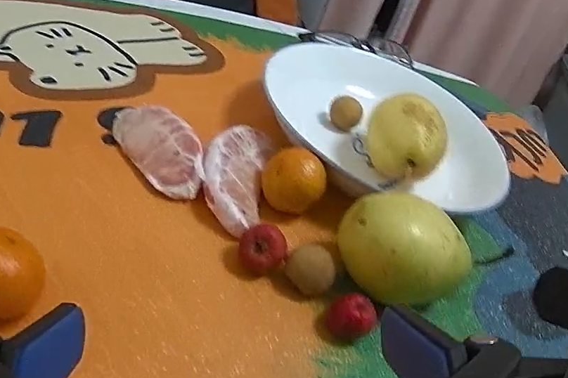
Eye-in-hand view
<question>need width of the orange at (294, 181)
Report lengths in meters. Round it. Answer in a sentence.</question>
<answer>From the image, the width of the orange at (294, 181) is estimated at 0.04 m.</answer>
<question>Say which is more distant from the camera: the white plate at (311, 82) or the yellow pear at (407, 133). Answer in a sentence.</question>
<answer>Between the white plate at (311, 82) and the yellow pear at (407, 133), the more distant from the lens is the white plate.</answer>
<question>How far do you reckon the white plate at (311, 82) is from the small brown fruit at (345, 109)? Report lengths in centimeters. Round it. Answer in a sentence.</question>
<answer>The distance separating the white plate at (311, 82) and the small brown fruit at (345, 109) is roughly 4 cm.</answer>
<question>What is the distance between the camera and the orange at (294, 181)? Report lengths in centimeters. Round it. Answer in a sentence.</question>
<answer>The range from the camera to the orange at (294, 181) is 30 cm.</answer>
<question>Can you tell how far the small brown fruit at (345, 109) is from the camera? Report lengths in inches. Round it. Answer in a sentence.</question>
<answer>Relative to the camera, the small brown fruit at (345, 109) sits at a depth of 16 in.</answer>
